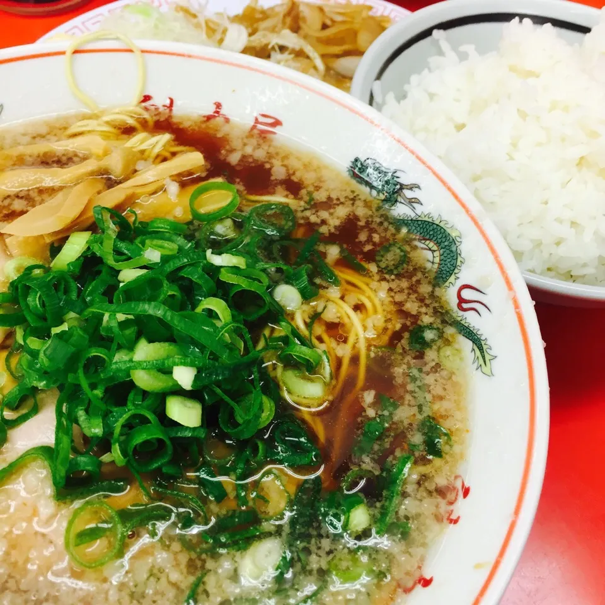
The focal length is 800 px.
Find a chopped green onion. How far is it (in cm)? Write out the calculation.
Location: (393, 491)
Edges: (379, 535), (406, 454)
Apparent size = sqrt((406 - 379)^2 + (535 - 454)^2) = 85 px
Physical size: about 2.0 cm
Depth = focal length * physical size / apparent size = 800 * 2.0 / 85 = 18.8 cm
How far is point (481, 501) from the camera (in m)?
0.178
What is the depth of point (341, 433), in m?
0.197
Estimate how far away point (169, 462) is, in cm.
18.5
